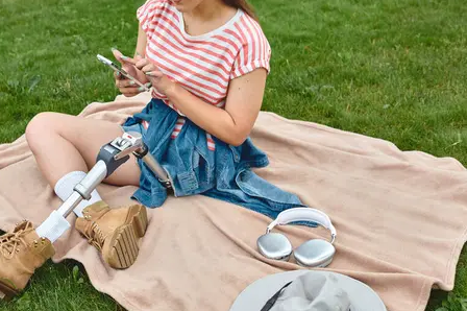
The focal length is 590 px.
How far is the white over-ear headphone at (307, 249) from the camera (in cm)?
264.5
